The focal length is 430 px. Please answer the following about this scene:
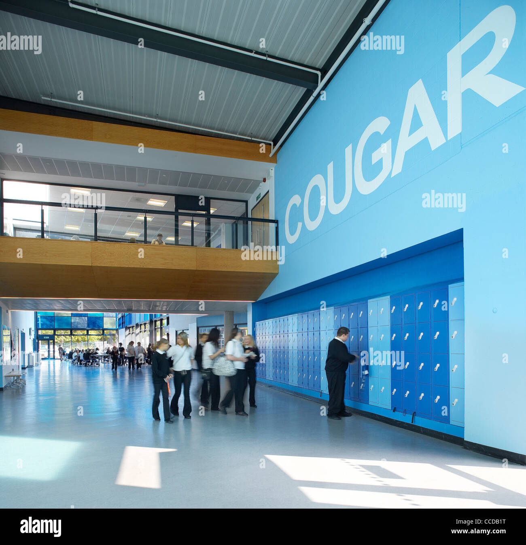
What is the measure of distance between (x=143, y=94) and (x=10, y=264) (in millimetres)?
5168

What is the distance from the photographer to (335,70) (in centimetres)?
893

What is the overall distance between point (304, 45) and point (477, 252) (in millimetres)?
6027

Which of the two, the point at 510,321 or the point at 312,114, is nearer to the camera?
the point at 510,321

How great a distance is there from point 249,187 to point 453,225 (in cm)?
962

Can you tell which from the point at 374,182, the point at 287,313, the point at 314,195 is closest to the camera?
the point at 374,182

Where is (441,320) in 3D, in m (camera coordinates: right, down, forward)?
(2.51, 0.68, 6.02)

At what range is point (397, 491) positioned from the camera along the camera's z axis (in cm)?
373

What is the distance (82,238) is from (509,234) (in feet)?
30.2

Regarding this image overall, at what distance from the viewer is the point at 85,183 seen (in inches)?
555

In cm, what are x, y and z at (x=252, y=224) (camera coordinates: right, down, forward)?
(-29, -133, 1184)

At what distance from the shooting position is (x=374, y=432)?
20.7 feet

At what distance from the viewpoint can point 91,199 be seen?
11.1m

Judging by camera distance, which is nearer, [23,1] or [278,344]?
[23,1]

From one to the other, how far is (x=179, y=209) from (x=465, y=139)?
1051 centimetres

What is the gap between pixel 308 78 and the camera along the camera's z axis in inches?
372

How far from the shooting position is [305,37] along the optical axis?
28.2 ft

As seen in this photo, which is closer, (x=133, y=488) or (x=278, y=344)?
(x=133, y=488)

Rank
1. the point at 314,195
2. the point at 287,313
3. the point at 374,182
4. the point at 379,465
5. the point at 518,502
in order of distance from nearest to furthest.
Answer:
1. the point at 518,502
2. the point at 379,465
3. the point at 374,182
4. the point at 314,195
5. the point at 287,313

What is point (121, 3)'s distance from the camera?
7.84 metres

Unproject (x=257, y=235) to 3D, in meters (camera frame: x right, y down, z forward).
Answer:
(-0.15, -1.03, 11.94)

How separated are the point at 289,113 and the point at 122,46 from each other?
14.1ft

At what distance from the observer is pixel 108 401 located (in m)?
10.1
